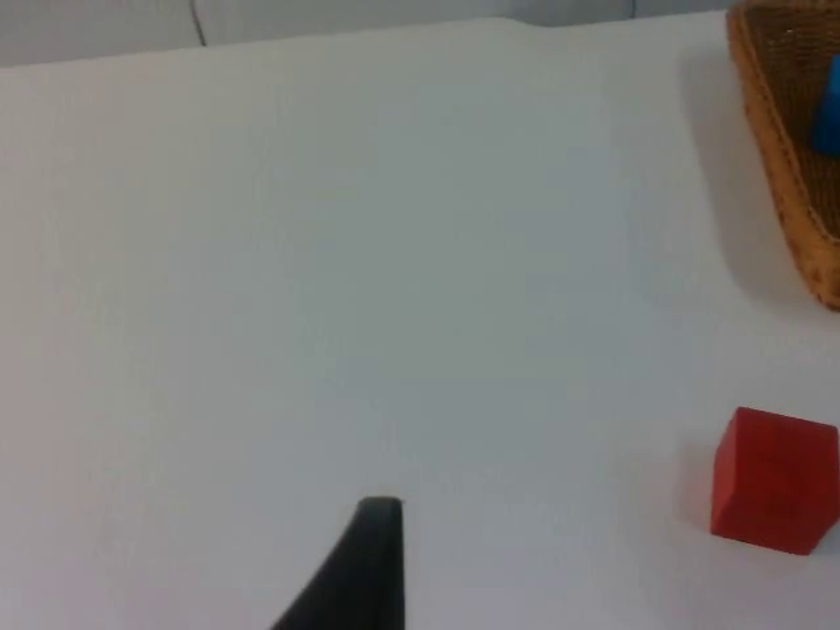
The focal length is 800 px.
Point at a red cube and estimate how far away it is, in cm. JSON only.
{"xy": [775, 481], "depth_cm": 38.6}
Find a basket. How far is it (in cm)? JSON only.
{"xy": [788, 171], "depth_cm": 50.4}
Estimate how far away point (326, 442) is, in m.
0.46
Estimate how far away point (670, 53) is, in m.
0.70
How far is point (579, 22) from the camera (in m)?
0.77
